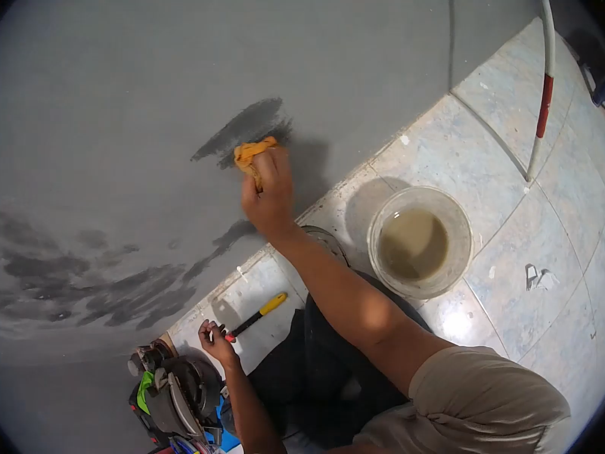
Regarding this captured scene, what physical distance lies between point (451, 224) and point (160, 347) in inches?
48.64

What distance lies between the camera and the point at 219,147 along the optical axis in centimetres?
30.5

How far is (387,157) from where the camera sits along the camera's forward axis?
0.60 m

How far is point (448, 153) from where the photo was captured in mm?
530

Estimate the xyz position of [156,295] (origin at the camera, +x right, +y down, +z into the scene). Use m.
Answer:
(-0.425, 0.203, 0.560)

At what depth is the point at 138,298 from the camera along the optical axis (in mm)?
506

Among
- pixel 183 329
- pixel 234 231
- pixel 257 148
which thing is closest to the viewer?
pixel 257 148

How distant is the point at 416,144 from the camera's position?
56.9cm

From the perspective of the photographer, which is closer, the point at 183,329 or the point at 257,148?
the point at 257,148

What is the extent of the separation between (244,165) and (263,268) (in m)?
0.44

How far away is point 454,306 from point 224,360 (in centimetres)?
62.1

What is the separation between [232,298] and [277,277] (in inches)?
7.58

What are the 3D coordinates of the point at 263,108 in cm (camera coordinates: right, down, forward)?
(-5.3, -16.6, 29.2)

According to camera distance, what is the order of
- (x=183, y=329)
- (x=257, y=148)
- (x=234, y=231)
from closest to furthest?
(x=257, y=148), (x=234, y=231), (x=183, y=329)

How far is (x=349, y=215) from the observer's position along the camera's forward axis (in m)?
0.63

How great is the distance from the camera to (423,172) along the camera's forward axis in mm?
559

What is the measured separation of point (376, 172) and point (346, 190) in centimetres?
9.9

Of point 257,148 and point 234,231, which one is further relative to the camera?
point 234,231

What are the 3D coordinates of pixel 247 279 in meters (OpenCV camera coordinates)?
(-0.174, 0.167, 0.718)

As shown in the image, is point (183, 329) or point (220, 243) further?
point (183, 329)

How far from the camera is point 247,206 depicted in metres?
0.34

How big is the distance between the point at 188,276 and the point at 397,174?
640mm

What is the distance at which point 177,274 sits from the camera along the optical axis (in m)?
0.53
